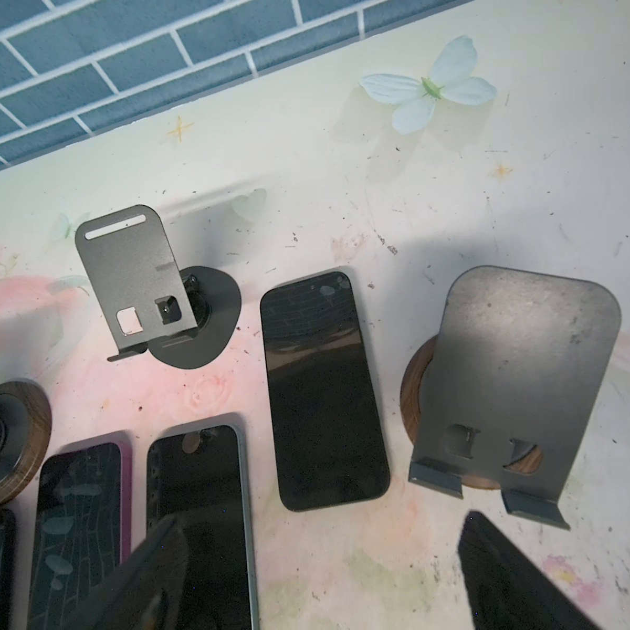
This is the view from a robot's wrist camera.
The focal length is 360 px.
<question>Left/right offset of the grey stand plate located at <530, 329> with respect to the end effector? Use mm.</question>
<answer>right by 96</answer>
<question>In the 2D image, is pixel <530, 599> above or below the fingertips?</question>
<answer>below</answer>
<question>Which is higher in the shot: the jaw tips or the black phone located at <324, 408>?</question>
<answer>the black phone located at <324, 408></answer>
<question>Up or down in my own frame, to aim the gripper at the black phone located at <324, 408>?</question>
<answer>down</answer>
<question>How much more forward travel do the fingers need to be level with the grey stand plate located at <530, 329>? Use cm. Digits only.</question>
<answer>7.7</answer>
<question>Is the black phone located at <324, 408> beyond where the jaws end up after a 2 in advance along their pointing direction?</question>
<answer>yes</answer>
